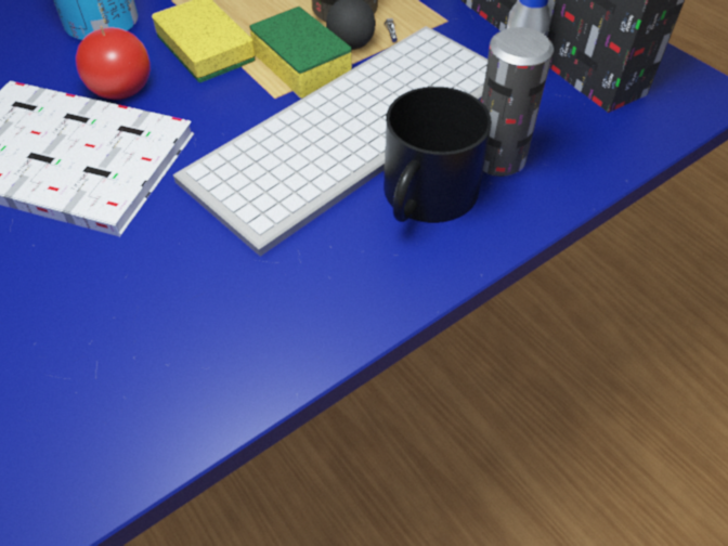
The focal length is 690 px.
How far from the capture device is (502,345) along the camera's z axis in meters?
1.359

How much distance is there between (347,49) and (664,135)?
343 mm

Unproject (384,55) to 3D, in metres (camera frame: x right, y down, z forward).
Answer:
(0.022, -0.242, 0.767)

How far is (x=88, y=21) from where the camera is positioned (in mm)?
786

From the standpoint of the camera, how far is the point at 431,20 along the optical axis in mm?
839

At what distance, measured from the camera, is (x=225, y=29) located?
0.775 meters

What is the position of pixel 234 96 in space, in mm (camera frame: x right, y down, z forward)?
(-141, -192, 749)

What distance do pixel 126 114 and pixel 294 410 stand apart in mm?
379

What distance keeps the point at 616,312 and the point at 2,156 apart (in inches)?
45.57

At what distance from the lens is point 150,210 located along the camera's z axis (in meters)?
0.645

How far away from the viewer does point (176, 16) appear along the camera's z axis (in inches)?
31.15

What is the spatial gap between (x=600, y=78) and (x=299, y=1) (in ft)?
1.264

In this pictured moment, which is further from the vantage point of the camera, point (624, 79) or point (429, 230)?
point (624, 79)

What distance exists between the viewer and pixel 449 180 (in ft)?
1.944

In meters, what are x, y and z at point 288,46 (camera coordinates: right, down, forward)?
(-0.081, -0.245, 0.741)

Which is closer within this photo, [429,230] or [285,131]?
[429,230]

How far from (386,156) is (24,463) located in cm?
37.9

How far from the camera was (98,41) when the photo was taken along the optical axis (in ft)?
2.289

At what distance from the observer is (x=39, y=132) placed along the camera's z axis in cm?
68.8

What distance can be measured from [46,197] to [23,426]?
22.5 centimetres
